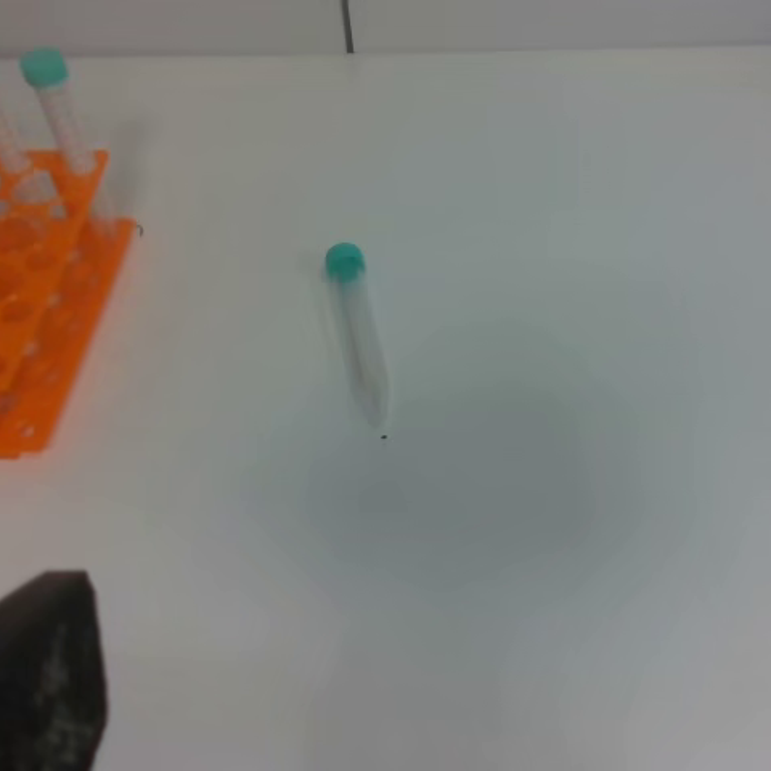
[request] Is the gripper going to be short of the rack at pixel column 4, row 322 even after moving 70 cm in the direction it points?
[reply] No.
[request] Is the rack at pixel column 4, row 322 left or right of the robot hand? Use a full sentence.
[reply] Relative to the end effector, the rack at pixel column 4, row 322 falls on the left.
